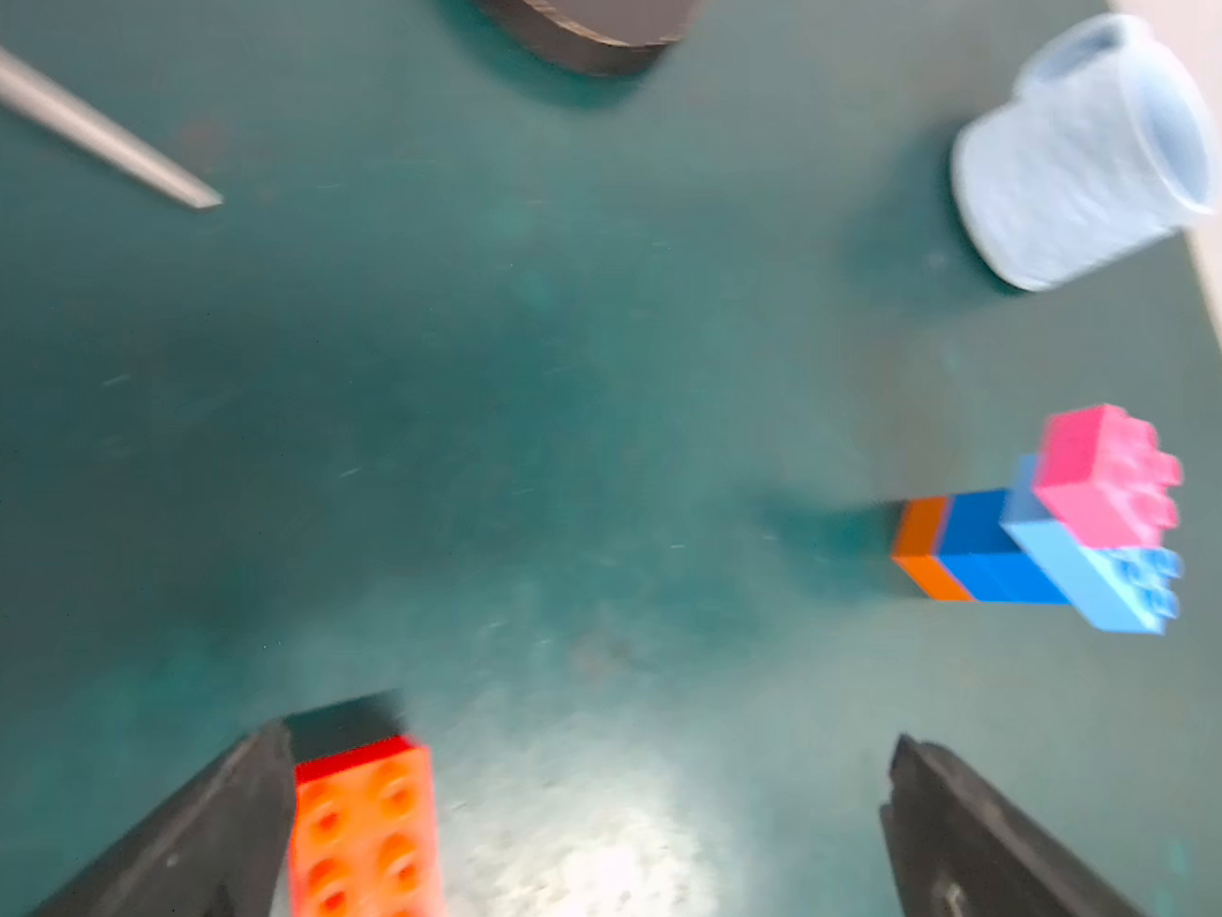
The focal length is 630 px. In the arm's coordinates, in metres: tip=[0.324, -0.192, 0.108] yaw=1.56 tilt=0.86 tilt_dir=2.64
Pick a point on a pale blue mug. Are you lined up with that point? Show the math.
Pale blue mug: pixel (1089, 166)
Going straight down, the gripper lands at: (429, 700)
Gap right in the image ≈ 0.286 m
Gap up in the image ≈ 0.214 m
Image right, in the arm's axes = (cos(yaw), sin(yaw)) = (cos(1.56), sin(1.56)) = (0.011, 1.000)
Image up, in the arm's axes = (-sin(yaw), cos(yaw)) = (-1.000, 0.011)
Move = gap right × image right + gap up × image up = 0.286 × (0.011, 1.000) + 0.214 × (-1.000, 0.011) = (-0.211, 0.288) m
Target = tip + move = (0.324, -0.192) + (-0.211, 0.288) = (0.113, 0.096) m
Distance to move = √((-0.211)² + 0.288²) = 0.357 m
Lined up (within 0.02 m)? 0.357 ≥ 0.02, so no
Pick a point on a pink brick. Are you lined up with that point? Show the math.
Pink brick: pixel (1101, 485)
Going straight down, the gripper lands at: (429, 700)
Gap right in the image ≈ 0.179 m
Gap up in the image ≈ 0.057 m
Image right, in the arm's axes = (cos(yaw), sin(yaw)) = (cos(1.56), sin(1.56)) = (0.011, 1.000)
Image up, in the arm's axes = (-sin(yaw), cos(yaw)) = (-1.000, 0.011)
Move = gap right × image right + gap up × image up = 0.179 × (0.011, 1.000) + 0.057 × (-1.000, 0.011) = (-0.055, 0.180) m
Target = tip + move = (0.324, -0.192) + (-0.055, 0.180) = (0.269, -0.012) m
Distance to move = √((-0.055)² + 0.180²) = 0.188 m
Lined up (within 0.02 m)? 0.188 ≥ 0.02, so no
